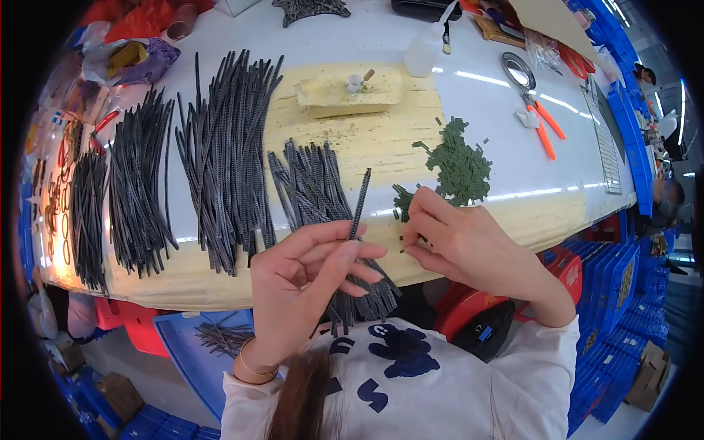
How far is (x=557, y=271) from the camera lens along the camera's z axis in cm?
68.6

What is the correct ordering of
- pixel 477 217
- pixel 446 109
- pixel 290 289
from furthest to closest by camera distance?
pixel 446 109 > pixel 477 217 > pixel 290 289

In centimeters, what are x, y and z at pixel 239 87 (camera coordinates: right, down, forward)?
(-14.0, -14.8, 19.2)

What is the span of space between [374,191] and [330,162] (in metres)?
0.05

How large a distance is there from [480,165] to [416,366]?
25.0 cm

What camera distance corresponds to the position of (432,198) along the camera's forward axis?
0.19 meters

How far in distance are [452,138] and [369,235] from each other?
147mm

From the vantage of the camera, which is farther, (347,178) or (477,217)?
(347,178)

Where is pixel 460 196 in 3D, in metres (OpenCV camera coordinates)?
(0.108, -0.027, 0.237)

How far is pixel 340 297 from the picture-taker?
215 mm

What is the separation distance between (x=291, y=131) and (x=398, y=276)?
7.38 inches

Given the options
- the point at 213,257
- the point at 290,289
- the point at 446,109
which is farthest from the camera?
the point at 446,109

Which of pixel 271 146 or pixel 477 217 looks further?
pixel 271 146

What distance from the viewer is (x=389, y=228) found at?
22.8 cm

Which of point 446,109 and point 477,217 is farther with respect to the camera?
point 446,109

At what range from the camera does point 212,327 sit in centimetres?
47.2

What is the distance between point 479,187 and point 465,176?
0.085ft

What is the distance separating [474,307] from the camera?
594 mm

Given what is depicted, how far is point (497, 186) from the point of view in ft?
0.81

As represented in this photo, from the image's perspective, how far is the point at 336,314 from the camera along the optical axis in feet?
0.71

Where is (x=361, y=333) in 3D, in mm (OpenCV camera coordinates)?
(-5, 163, 299)

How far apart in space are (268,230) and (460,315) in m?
0.60

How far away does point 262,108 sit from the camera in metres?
0.20
